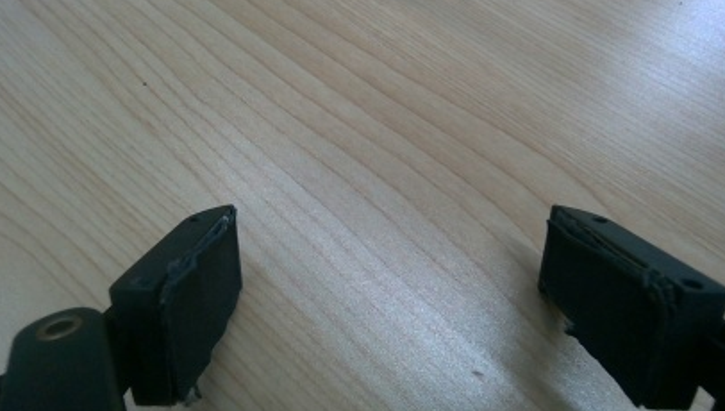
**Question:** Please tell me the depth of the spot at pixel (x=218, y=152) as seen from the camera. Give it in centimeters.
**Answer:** 12.3 centimeters from the camera.

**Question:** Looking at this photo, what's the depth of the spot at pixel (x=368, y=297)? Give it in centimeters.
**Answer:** Maybe 10.2 centimeters.

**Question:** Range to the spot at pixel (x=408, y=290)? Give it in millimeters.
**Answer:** Estimated at 103 millimeters.

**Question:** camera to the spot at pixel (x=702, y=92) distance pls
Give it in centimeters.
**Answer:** 13.7 centimeters from the camera.

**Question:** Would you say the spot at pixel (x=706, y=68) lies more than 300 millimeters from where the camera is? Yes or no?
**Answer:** No

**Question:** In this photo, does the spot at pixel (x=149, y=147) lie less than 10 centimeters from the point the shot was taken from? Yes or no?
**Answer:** No

